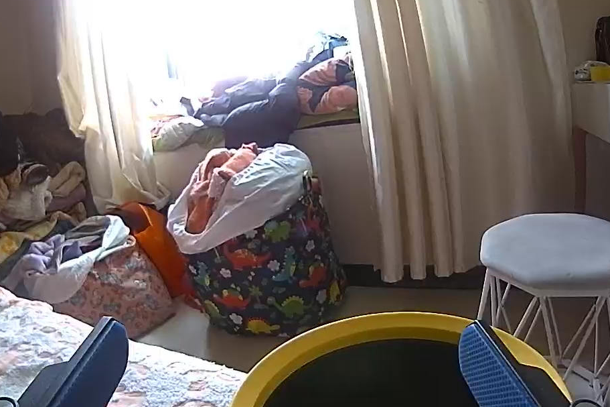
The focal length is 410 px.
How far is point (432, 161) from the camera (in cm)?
120.1
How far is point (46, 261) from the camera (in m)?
1.304
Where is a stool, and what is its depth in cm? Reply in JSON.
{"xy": [544, 255], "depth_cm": 63.6}
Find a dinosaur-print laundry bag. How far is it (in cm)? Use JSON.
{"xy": [276, 279], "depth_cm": 123.1}
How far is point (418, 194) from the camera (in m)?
1.244
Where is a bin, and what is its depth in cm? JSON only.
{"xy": [350, 391], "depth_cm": 37.8}
